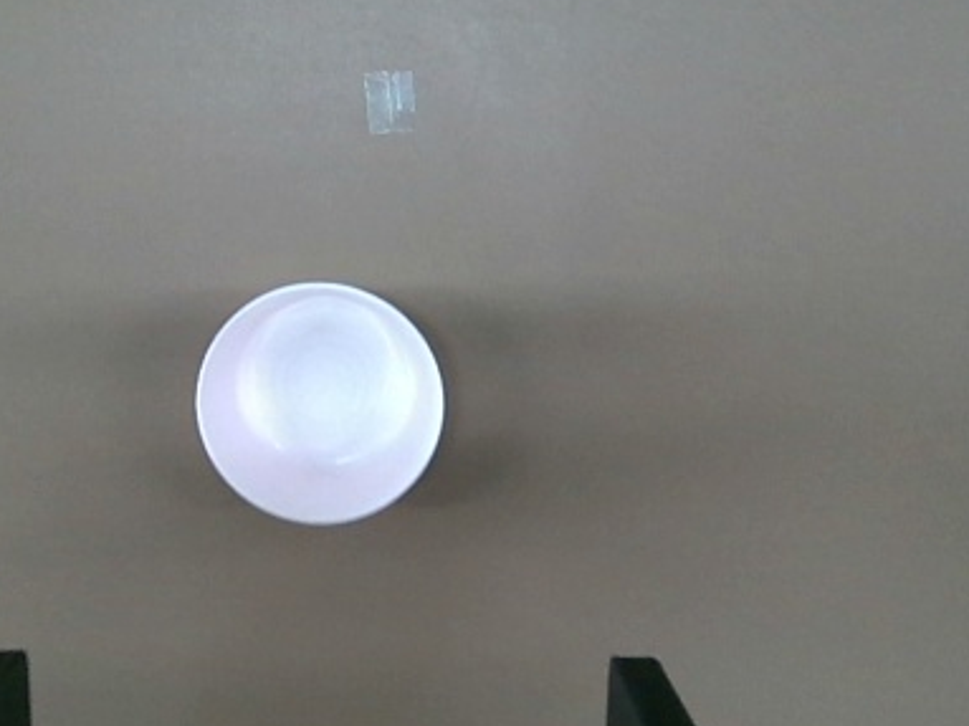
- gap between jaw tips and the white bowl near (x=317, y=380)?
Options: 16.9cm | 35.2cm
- 35.2cm
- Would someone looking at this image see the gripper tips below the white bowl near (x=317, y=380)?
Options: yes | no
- yes
